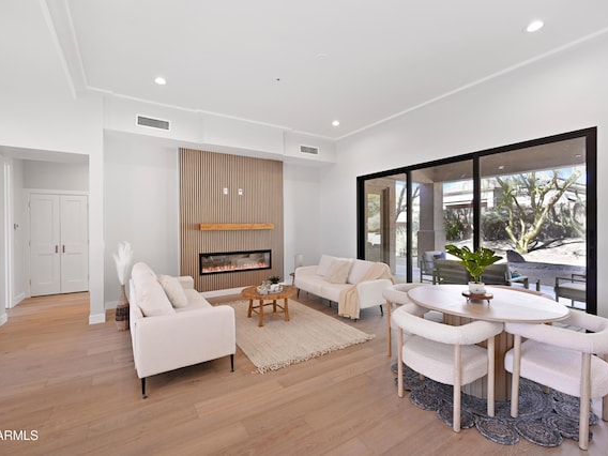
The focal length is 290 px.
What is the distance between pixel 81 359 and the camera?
3.11m

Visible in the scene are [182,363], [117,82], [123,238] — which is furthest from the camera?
[123,238]

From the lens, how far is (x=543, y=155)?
3608mm

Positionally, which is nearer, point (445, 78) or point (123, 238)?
point (445, 78)

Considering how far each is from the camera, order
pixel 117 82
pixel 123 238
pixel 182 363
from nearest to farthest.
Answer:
pixel 182 363 < pixel 117 82 < pixel 123 238

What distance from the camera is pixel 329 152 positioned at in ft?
22.1

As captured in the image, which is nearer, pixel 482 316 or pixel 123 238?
pixel 482 316

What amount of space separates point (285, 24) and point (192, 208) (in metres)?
3.78

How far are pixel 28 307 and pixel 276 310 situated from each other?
4353mm

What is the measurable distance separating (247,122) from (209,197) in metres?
1.65

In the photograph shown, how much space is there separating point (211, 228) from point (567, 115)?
553cm

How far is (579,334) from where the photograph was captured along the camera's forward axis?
184 centimetres

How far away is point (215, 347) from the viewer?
2765mm

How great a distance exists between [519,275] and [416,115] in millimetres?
2950

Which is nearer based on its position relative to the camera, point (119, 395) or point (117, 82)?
point (119, 395)

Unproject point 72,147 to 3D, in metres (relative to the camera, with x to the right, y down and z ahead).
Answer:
(-3.29, -1.15, 4.11)

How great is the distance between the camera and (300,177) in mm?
7032

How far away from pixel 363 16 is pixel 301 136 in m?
3.59

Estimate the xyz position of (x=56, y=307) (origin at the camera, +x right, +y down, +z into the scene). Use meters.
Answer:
(-4.31, 1.39, 5.03)

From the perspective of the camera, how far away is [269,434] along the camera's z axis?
201 cm

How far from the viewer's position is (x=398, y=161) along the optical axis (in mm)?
5314

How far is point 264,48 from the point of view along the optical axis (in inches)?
127

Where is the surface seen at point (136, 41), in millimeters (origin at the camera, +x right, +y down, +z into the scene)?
(-1791, -1998, 3091)
